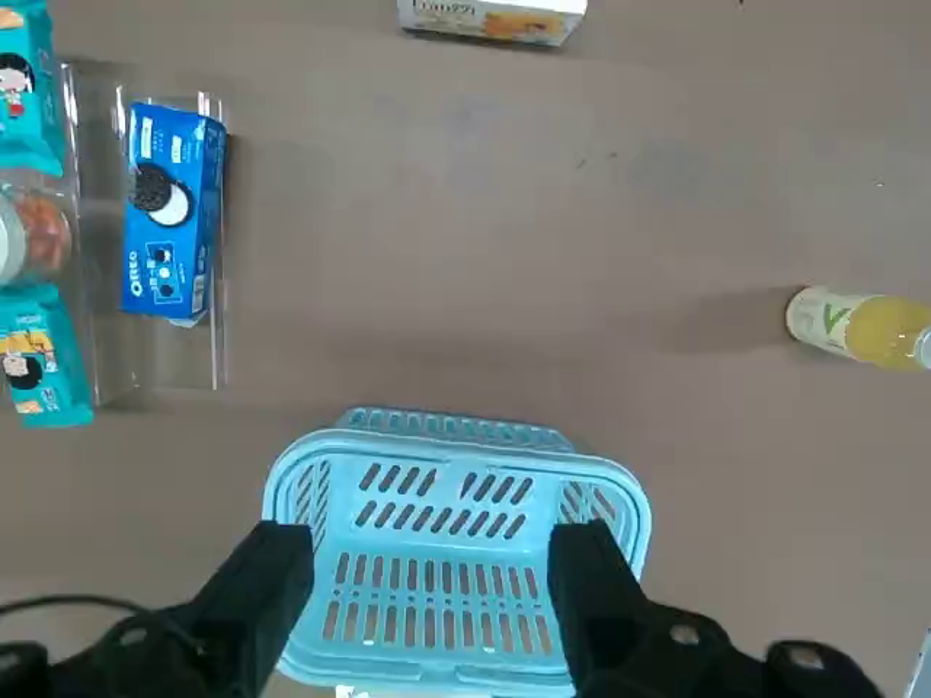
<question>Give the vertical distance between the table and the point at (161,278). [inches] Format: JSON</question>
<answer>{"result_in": 3.3}</answer>
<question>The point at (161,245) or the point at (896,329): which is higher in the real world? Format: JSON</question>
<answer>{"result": "point at (896,329)"}</answer>
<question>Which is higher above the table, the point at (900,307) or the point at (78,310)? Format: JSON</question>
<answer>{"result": "point at (900,307)"}</answer>
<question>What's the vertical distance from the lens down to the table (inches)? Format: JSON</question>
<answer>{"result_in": 23.3}</answer>
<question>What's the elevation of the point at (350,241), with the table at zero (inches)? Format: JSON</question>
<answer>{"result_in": 0.0}</answer>
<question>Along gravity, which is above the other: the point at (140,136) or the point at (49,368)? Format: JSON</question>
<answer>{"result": "point at (49,368)"}</answer>
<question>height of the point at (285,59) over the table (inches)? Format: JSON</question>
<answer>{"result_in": 0.0}</answer>
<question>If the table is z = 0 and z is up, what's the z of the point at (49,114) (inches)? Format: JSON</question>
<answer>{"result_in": 4.4}</answer>
